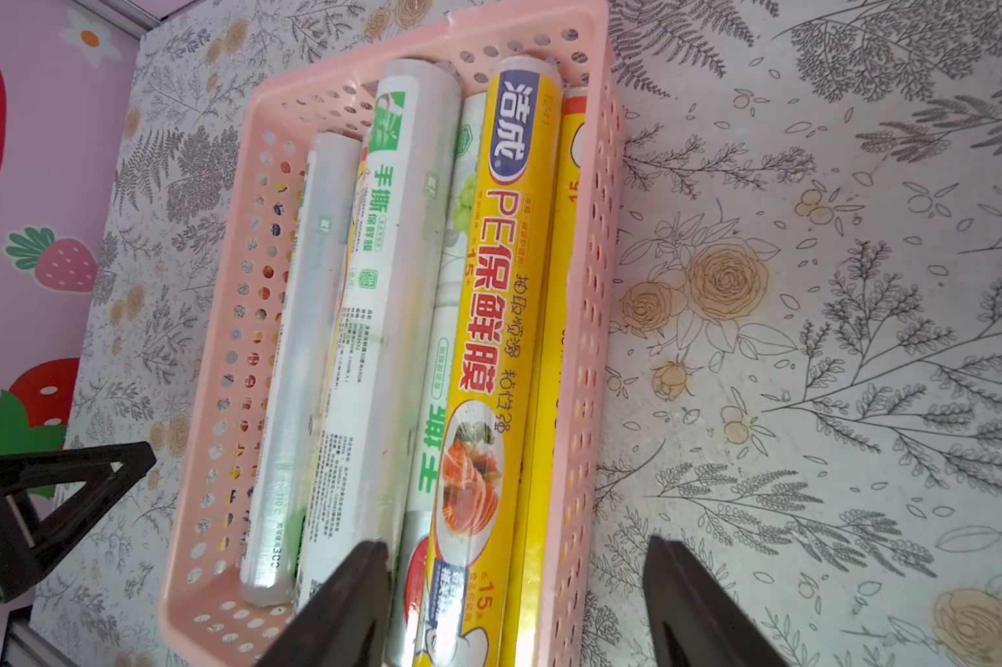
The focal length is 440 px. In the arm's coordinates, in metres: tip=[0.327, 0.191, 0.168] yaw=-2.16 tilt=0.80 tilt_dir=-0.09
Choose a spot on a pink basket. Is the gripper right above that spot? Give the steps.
Pink basket: pixel (222, 631)
Spot straight below the gripper: (647, 486)
Error right in the picture ≈ -0.246 m
Error up in the picture ≈ -0.086 m
Picture right, in the arm's axes = (cos(yaw), sin(yaw)) = (cos(-2.16), sin(-2.16)) = (-0.556, -0.831)
Picture up, in the arm's axes = (-sin(yaw), cos(yaw)) = (0.831, -0.556)
Move = error right × picture right + error up × picture up = -0.246 × (-0.556, -0.831) + (-0.086) × (0.831, -0.556) = (0.065, 0.252) m
New position = tip + move = (0.327, 0.191) + (0.065, 0.252) = (0.392, 0.443) m
Distance to move = √(0.065² + 0.252²) = 0.260 m
Lined up (within 0.02 m)? 0.260 ≥ 0.02, so no
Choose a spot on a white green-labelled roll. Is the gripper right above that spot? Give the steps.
White green-labelled roll: pixel (396, 245)
Spot straight below the gripper: (647, 486)
Error right in the picture ≈ -0.108 m
Error up in the picture ≈ 0.117 m
Picture right, in the arm's axes = (cos(yaw), sin(yaw)) = (cos(-2.16), sin(-2.16)) = (-0.556, -0.831)
Picture up, in the arm's axes = (-sin(yaw), cos(yaw)) = (0.831, -0.556)
Move = error right × picture right + error up × picture up = -0.108 × (-0.556, -0.831) + 0.117 × (0.831, -0.556) = (0.157, 0.025) m
New position = tip + move = (0.327, 0.191) + (0.157, 0.025) = (0.484, 0.216) m
Distance to move = √(0.157² + 0.025²) = 0.159 m
Lined up (within 0.02 m)? 0.159 ≥ 0.02, so no
